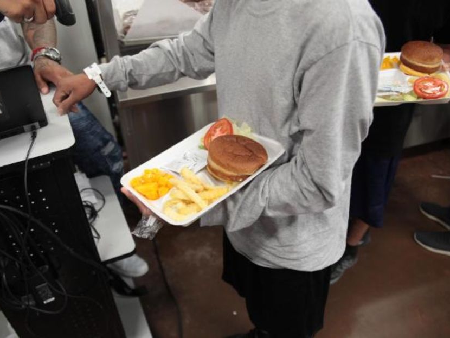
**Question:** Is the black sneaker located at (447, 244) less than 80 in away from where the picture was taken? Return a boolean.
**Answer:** true

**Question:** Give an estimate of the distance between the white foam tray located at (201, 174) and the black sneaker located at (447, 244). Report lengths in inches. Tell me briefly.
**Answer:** Roughly 40.8 in.

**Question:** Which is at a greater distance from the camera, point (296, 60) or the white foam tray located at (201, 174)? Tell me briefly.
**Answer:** The white foam tray located at (201, 174), I'd say.

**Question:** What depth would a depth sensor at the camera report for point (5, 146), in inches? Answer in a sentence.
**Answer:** That's 25.8 in.

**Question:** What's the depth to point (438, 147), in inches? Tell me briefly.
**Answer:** About 72.6 in.

